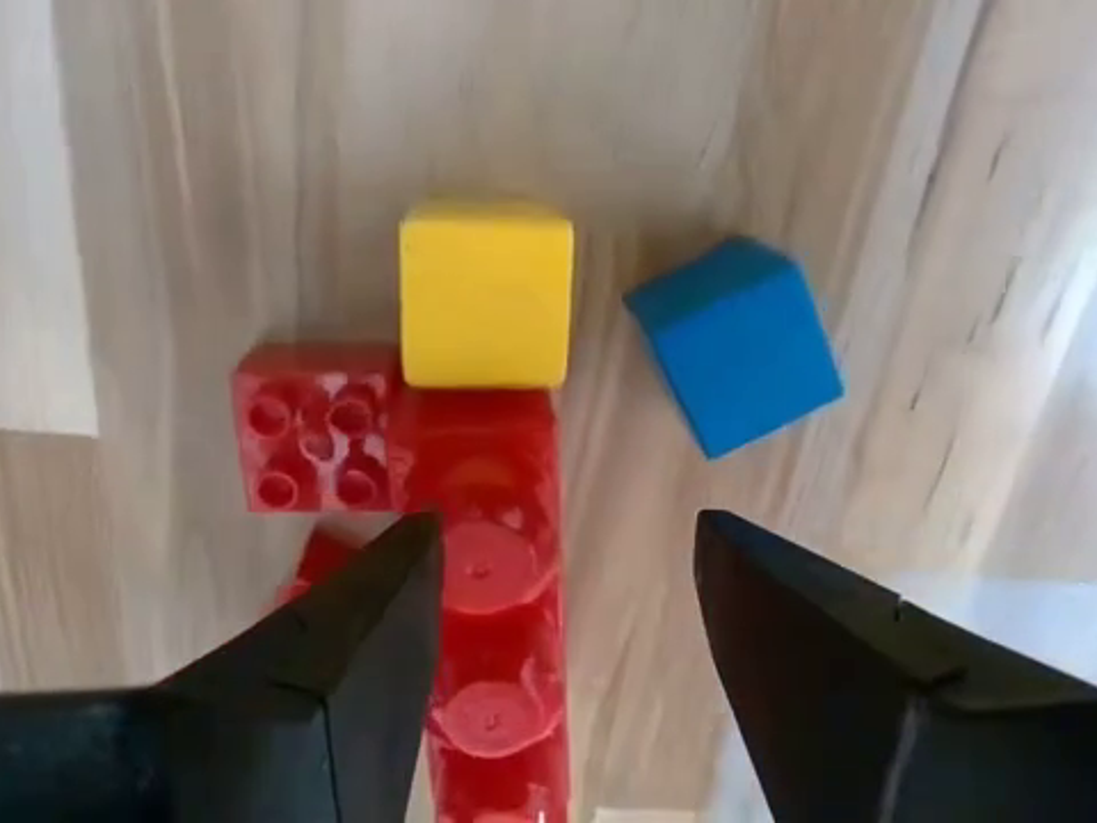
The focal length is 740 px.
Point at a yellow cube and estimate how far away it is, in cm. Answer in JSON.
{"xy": [485, 252], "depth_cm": 12.9}
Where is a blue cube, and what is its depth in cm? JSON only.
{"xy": [725, 312], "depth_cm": 13.5}
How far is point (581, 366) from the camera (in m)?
0.170
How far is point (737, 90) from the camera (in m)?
0.149
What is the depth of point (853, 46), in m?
0.147
